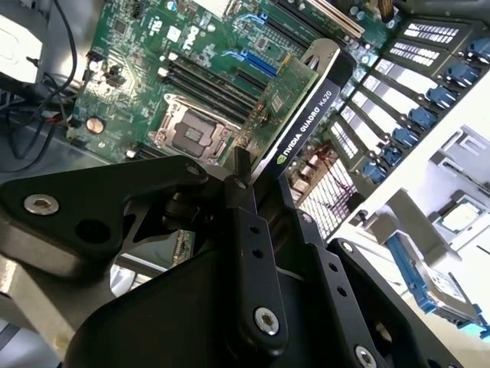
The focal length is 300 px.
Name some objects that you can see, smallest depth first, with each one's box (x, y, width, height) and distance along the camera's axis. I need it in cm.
- blue and grey device: [361, 160, 26, 24], 28.0 cm
- black cable: [8, 120, 36, 39], 33.2 cm
- green motherboard: [67, 0, 329, 163], 34.6 cm
- black cable: [44, 72, 36, 29], 37.1 cm
- black cable: [0, 103, 60, 10], 37.2 cm
- blue and grey device: [386, 232, 104, 110], 37.8 cm

